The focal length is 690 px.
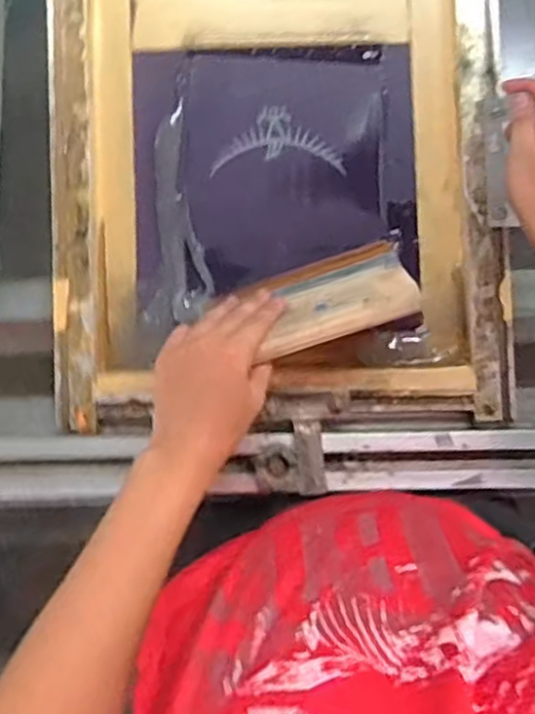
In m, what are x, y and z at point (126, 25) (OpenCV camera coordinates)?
(-0.138, -0.321, 0.617)

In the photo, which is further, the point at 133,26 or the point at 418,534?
the point at 133,26

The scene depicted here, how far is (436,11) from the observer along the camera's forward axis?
0.603 m

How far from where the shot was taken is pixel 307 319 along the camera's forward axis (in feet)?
1.871

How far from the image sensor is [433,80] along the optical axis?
626mm

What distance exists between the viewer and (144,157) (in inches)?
25.46

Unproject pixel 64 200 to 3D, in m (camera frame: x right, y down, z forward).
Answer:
(-0.191, -0.150, 0.632)

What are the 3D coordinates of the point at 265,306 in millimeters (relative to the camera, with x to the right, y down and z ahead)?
(-2, -47, 587)

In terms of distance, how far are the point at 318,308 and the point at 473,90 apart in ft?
0.836

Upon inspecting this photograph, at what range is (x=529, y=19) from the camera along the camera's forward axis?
656mm

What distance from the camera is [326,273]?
0.623m

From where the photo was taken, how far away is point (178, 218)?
659 mm

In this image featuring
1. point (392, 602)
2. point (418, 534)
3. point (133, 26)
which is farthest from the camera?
point (133, 26)

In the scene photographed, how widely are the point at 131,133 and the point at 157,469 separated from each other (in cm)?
31.9

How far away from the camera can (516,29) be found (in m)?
0.661

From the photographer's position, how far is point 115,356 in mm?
670

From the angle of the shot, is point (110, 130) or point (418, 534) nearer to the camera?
point (418, 534)

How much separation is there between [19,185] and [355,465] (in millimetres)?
424

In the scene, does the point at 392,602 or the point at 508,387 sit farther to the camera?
the point at 508,387

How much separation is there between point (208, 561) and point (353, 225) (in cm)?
32.2

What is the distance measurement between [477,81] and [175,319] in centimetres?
36.1

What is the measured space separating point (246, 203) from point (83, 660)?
387 mm

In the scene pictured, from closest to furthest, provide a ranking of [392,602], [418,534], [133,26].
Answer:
[392,602]
[418,534]
[133,26]
